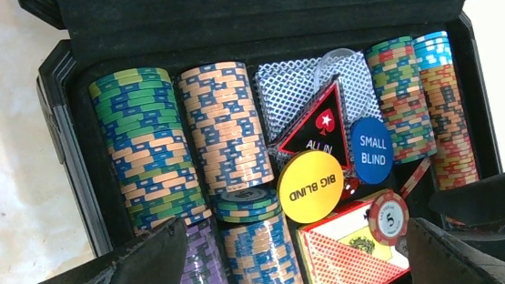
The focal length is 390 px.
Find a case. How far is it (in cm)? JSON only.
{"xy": [177, 14], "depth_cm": 18.2}
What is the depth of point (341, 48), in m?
0.268
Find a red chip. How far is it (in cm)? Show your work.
Position in the image: (387, 218)
Opposite edges: (383, 244), (393, 191)
Span in the image = sqrt((393 - 383)^2 + (244 - 191)^2) = 54 px
True span ≈ 4.0 cm
Distance = focal length * true span / span in the image = 390 * 4.0 / 54 = 28.9 cm
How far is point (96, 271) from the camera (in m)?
0.092
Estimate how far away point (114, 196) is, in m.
0.185
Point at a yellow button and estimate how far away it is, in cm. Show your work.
Position in the image: (312, 173)
Opposite edges: (310, 150), (310, 222)
Span in the image = 222 - 150 = 72 px
True span ≈ 4.7 cm
Distance = focal length * true span / span in the image = 390 * 4.7 / 72 = 25.5 cm
